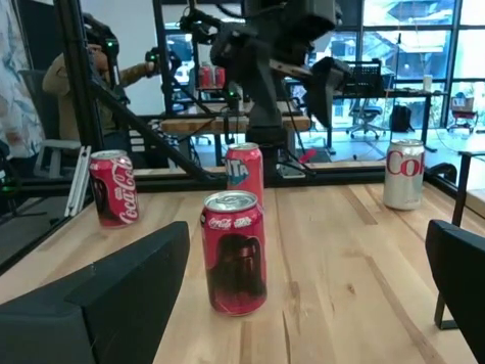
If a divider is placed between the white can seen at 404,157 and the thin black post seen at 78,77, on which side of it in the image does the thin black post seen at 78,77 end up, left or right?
Left.
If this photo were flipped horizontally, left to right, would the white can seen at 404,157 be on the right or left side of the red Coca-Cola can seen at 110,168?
Left.
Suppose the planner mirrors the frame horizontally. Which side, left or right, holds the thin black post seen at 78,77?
Right.
